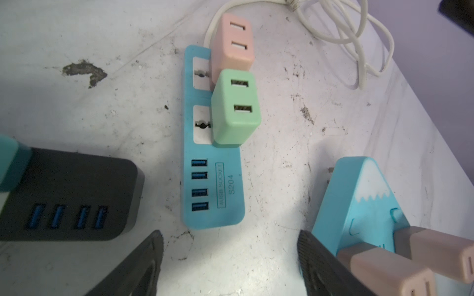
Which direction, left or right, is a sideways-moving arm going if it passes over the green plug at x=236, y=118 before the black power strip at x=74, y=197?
left
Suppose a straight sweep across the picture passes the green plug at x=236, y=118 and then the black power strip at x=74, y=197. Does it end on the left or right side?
left
